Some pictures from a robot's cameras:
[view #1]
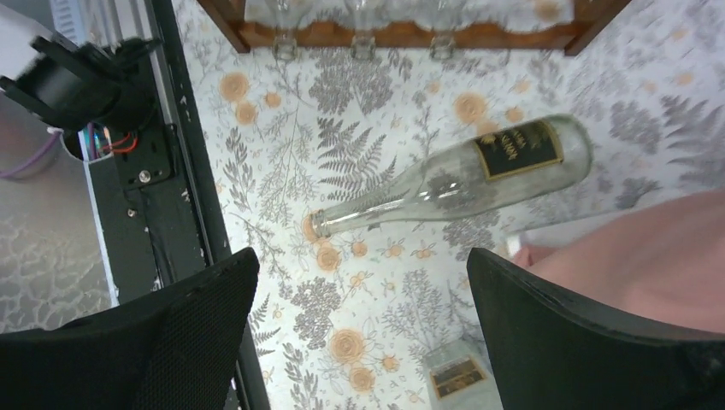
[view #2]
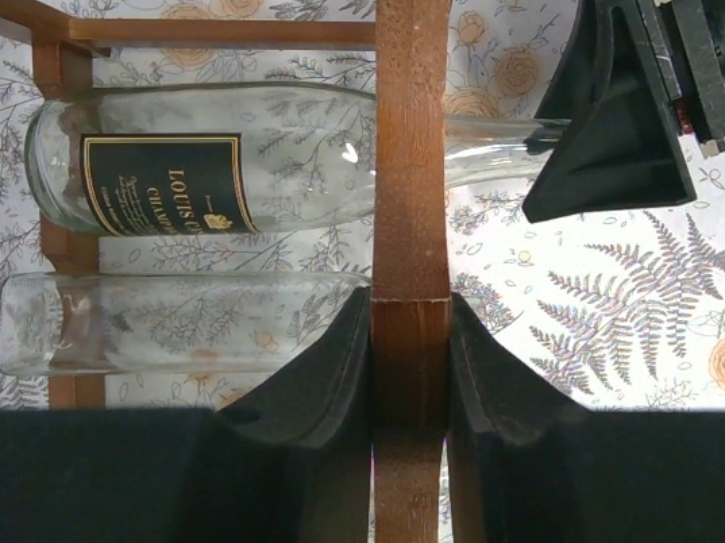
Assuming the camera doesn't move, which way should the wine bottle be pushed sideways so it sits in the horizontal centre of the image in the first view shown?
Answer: Left
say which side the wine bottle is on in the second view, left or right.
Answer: Left
